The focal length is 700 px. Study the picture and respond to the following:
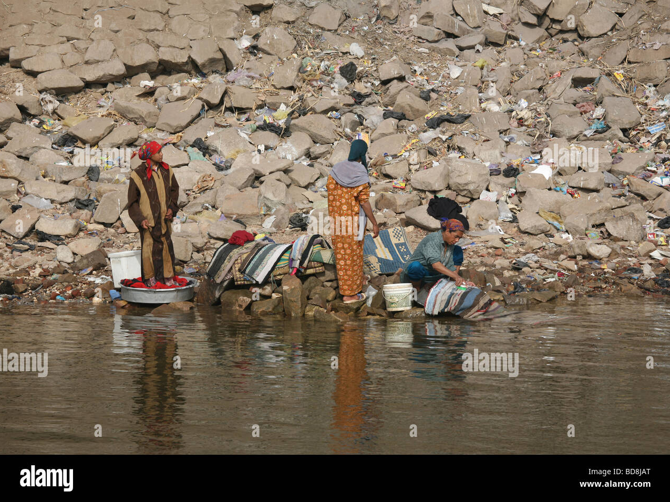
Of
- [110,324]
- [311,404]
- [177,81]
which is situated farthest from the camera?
[177,81]

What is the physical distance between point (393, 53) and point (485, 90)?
240 cm

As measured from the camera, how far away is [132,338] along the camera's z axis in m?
6.47

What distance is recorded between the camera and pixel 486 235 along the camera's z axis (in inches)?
421

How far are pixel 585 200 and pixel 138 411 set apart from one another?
344 inches

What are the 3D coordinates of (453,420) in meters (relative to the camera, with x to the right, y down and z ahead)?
(0.69, 0.99, 4.12)

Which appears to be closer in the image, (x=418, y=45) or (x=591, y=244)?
(x=591, y=244)

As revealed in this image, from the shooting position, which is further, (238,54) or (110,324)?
(238,54)

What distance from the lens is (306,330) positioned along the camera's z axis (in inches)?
275

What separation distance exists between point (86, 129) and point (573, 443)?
39.4 ft

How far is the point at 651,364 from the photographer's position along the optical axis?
540 centimetres

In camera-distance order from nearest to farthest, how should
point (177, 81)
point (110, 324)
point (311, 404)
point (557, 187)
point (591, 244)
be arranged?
point (311, 404) < point (110, 324) < point (591, 244) < point (557, 187) < point (177, 81)

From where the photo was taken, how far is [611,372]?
17.0 feet

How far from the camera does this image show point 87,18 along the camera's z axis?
15.7 meters

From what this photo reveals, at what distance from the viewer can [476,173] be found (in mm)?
11819

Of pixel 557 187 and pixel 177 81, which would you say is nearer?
pixel 557 187

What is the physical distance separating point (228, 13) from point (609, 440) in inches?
571

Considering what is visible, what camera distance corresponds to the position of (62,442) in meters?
3.75

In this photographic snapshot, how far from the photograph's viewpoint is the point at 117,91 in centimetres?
1511

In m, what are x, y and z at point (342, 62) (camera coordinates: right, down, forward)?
(0.17, -4.25, 15.84)

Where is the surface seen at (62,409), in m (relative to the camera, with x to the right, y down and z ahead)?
(-1.68, 0.98, 4.34)

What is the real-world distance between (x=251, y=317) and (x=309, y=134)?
6.72 metres

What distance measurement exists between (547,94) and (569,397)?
1156 centimetres
